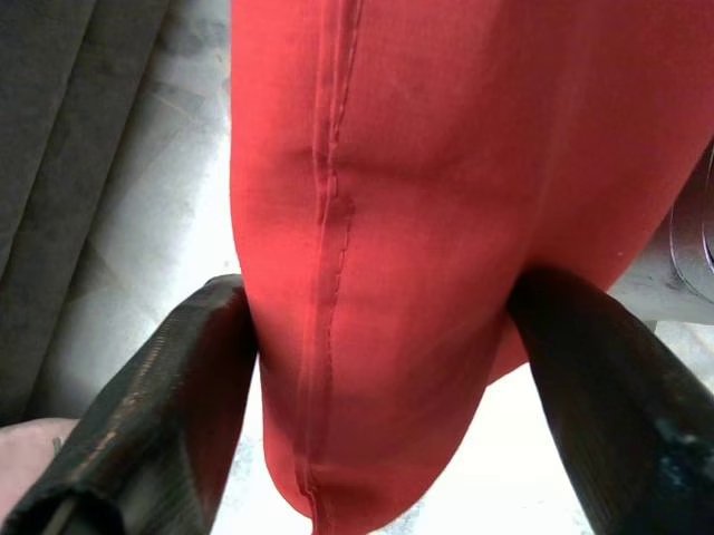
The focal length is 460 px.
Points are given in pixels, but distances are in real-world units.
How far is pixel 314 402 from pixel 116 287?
36.82 inches

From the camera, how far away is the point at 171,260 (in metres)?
0.846

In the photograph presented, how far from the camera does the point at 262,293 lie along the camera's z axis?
7.3 cm

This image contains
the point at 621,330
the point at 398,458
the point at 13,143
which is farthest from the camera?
the point at 13,143

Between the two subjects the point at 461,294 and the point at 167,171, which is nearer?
the point at 461,294

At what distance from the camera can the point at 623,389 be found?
61mm

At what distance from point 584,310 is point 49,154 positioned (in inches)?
30.68

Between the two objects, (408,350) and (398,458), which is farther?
(398,458)

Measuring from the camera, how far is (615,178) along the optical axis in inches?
3.37

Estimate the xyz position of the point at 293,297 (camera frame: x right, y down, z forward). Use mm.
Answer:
(-10, 5, 70)

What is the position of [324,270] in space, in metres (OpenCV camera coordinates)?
(-0.005, 0.001, 0.066)

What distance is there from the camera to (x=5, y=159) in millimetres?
597

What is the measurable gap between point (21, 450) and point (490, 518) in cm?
69.1

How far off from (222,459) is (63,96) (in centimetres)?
75.4

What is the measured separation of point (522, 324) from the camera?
0.279 ft

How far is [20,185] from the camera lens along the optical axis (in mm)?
624

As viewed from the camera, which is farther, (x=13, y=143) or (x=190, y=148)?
(x=190, y=148)

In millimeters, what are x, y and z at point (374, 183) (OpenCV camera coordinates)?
(2, -11, 61)

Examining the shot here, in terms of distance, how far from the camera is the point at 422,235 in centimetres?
6.4

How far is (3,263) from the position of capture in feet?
2.093

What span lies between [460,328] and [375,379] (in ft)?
0.054

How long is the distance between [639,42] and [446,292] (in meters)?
0.050

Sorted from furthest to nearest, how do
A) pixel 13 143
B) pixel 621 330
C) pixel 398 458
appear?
pixel 13 143 > pixel 398 458 > pixel 621 330
